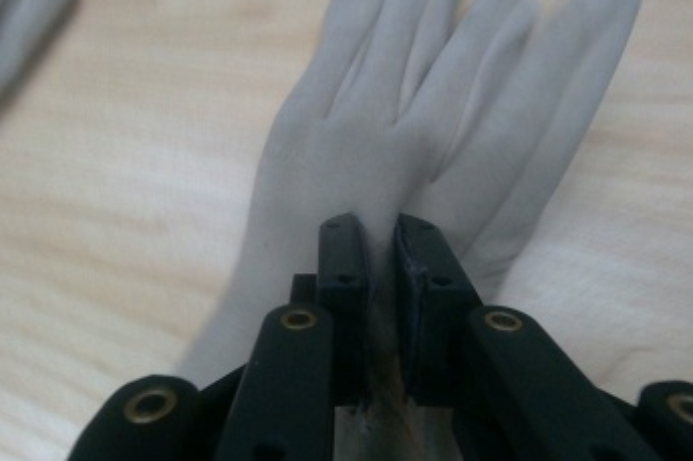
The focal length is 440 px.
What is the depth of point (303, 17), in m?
0.169
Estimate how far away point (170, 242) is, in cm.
13.5
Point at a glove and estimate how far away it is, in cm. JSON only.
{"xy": [432, 123], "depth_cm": 11.8}
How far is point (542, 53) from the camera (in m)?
0.129
